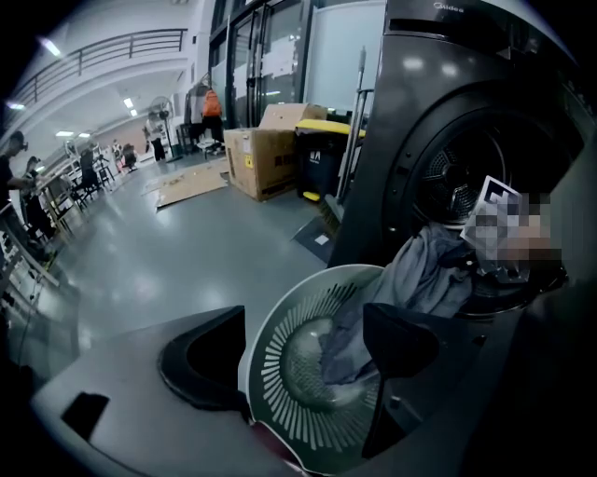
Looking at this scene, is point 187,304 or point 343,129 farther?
point 343,129

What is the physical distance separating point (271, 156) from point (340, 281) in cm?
88.2

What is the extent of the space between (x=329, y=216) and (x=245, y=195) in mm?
707

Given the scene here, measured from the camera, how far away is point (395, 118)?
0.524ft

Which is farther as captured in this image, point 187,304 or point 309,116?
point 309,116

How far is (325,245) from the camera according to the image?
0.711 metres

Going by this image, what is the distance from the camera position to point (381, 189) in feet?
0.782

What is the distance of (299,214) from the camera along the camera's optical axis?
0.898 meters

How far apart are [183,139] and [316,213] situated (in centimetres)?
362.6

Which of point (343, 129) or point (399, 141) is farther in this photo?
point (343, 129)

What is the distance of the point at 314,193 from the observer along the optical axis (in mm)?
994

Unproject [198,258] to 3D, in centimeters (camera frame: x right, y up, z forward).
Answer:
(-48.5, -10.2, 57.6)

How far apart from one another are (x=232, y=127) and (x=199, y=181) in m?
1.533

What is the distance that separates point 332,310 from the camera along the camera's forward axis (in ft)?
1.280

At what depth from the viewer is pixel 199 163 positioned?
174.5cm

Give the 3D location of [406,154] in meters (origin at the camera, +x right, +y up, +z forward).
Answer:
(0.174, 0.138, 0.183)

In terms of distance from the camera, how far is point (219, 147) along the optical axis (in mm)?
2061
